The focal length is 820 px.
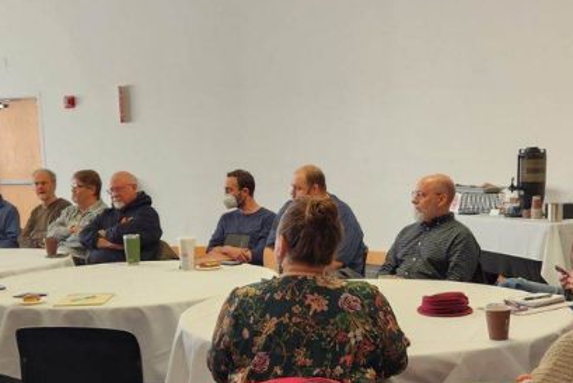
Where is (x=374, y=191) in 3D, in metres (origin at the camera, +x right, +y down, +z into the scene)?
(0.85, 0.01, 8.03)

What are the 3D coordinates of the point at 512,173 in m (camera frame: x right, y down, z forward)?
(1.90, -0.14, 7.08)

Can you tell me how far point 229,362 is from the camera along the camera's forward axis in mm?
2279

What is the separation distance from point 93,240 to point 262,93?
3.51m

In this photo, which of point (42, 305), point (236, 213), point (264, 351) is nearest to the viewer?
point (264, 351)

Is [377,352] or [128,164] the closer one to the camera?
[377,352]

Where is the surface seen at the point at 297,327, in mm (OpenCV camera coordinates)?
(31, 375, 2238)

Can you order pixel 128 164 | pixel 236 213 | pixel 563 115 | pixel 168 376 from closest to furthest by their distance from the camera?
pixel 168 376 < pixel 236 213 < pixel 563 115 < pixel 128 164

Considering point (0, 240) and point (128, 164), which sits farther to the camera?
point (128, 164)

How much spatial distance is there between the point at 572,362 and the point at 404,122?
19.4 feet

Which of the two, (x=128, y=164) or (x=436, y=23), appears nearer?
(x=436, y=23)

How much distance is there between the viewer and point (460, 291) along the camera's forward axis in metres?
3.36

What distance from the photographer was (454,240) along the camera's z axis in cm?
415

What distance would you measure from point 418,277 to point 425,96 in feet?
12.2

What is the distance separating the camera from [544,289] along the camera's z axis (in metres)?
3.40

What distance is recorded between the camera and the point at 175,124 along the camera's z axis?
352 inches

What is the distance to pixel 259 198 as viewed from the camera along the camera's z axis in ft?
28.6

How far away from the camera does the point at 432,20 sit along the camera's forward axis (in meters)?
7.56

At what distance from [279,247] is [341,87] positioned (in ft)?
19.3

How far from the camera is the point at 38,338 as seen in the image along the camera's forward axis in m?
2.83

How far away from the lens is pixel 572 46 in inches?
262

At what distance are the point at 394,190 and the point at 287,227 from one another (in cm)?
563

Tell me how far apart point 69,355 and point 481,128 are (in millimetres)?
5196
